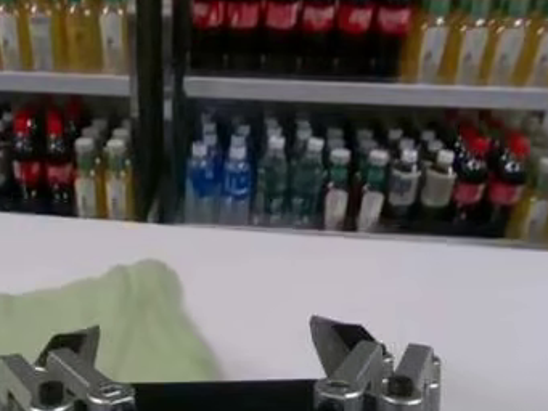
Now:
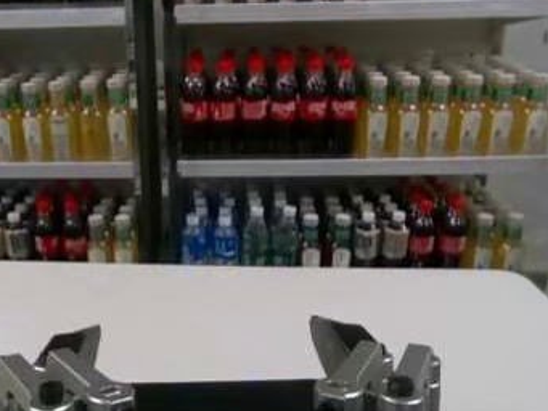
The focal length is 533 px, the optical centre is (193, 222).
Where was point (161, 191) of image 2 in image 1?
[163, 113]
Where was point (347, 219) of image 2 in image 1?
[383, 157]
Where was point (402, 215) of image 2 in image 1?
[450, 156]
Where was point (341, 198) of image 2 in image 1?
[375, 131]
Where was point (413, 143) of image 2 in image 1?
[475, 68]
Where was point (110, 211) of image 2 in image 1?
[102, 134]
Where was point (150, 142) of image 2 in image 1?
[151, 52]
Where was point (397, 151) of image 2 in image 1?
[454, 77]
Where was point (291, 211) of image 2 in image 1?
[317, 144]
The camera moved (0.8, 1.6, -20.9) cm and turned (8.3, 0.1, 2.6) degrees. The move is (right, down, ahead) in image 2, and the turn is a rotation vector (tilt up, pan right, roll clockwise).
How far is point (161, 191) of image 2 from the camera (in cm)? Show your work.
Same point in image 1: (163, 113)
Lens distortion: small
With the camera's turn undone = (163, 113) rotated by (-8.3, -0.1, -2.6) degrees = (160, 193)
Shift in y = 193 - 191 = 2 px, too small to triangulate
Depth by eye ≈ 126.1 cm
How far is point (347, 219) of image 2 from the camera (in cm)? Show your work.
Same point in image 1: (383, 157)
Lens distortion: small
With the camera's turn undone = (383, 157) rotated by (-8.3, -0.1, -2.6) degrees = (379, 226)
Shift in x = 379 - 347 = 32 px
Pixels from centre = 379 - 193 = 186 px
Depth = (focal length · move right - pixels from centre · move ahead) / shift = (533 · 0.8 - 186 · (-20.9)) / 32 = (426.4 - (-3887.4)) / 32 = 4313.8 / 32 = 134.8 cm
